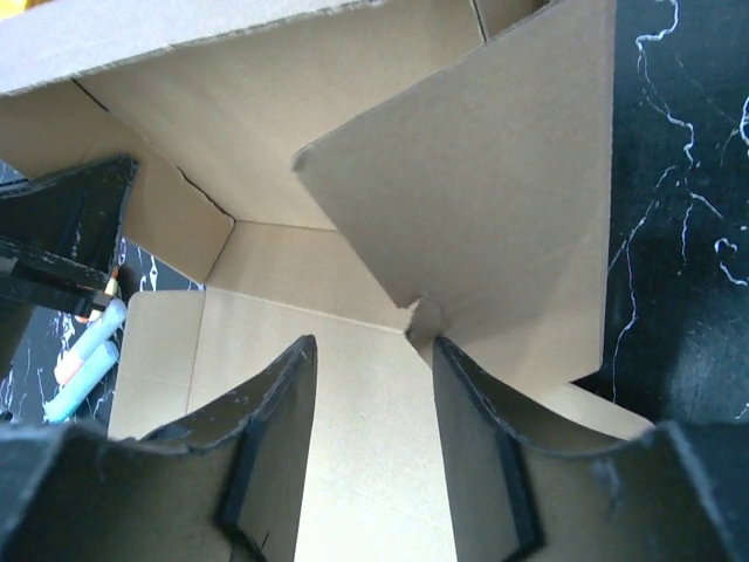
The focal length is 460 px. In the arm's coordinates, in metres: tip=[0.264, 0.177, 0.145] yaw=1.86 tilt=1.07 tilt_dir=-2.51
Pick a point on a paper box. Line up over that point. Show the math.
Paper box: at (446, 211)
Spot straight below the gripper: (492, 339)
Gap right in the picture ≈ 0.031 m (measured parallel to the ground, though from here the point appears left of the landing spot)
Gap up in the picture ≈ 0.038 m
Picture right, in the arm's axes = (cos(yaw), sin(yaw)) = (cos(1.86), sin(1.86)) = (-0.285, 0.958)
Picture up, in the arm's axes = (-sin(yaw), cos(yaw)) = (-0.958, -0.285)
Move = gap right × picture right + gap up × picture up = 0.031 × (-0.285, 0.958) + 0.038 × (-0.958, -0.285) = (-0.045, 0.019) m
Goal = tip + move = (0.264, 0.177) + (-0.045, 0.019) = (0.219, 0.196) m
Length of the move = √((-0.045)² + 0.019²) = 0.049 m
Lined up to begin with (within 0.02 m)? 0.049 ≥ 0.02, so no
